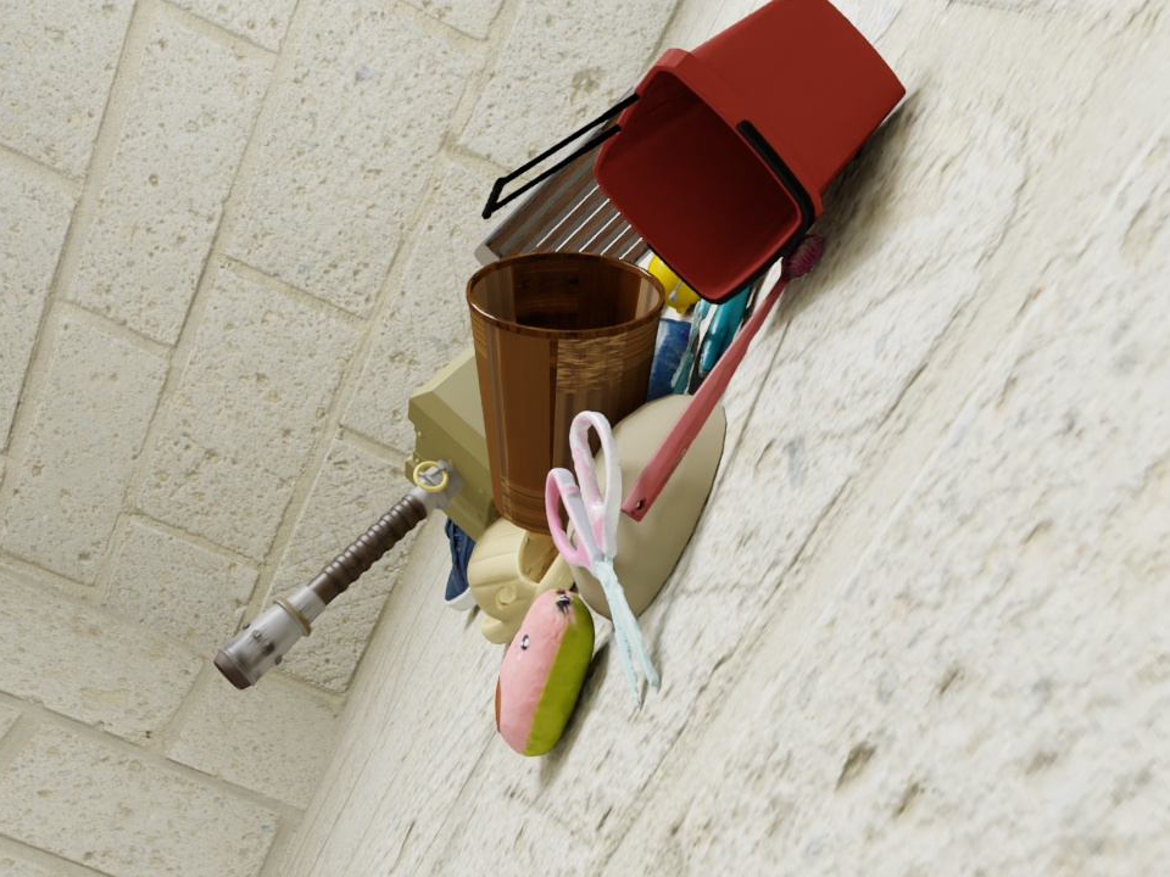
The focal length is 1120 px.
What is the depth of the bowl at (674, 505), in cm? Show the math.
Edge pixels: (666, 395), (637, 614)
Actual size parallel to the image plane ~ 13.8 cm
Apparent size = sqrt((666 - 637)**2 + (614 - 395)**2) = 221 px
Distance from the camera = focal length * actual size / apparent size = 1120 * 13.8 / 221 = 69.9 cm
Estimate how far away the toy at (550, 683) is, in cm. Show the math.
Edge pixels: (574, 591), (513, 750)
Actual size parallel to the image plane ~ 10.9 cm
Apparent size = sqrt((574 - 513)**2 + (750 - 591)**2) = 170 px
Distance from the camera = focal length * actual size / apparent size = 1120 * 10.9 / 170 = 71.8 cm
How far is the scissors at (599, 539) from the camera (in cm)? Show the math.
Edge pixels: (586, 410), (640, 705)
Actual size parallel to the image plane ~ 16.4 cm
Apparent size = sqrt((640 - 586)**2 + (705 - 410)**2) = 300 px
Distance from the camera = focal length * actual size / apparent size = 1120 * 16.4 / 300 = 61.2 cm
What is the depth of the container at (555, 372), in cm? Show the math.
Edge pixels: (546, 252), (546, 533)
Actual size parallel to the image plane ~ 19.7 cm
Apparent size = 533 - 252 = 281 px
Distance from the camera = focal length * actual size / apparent size = 1120 * 19.7 / 281 = 78.5 cm
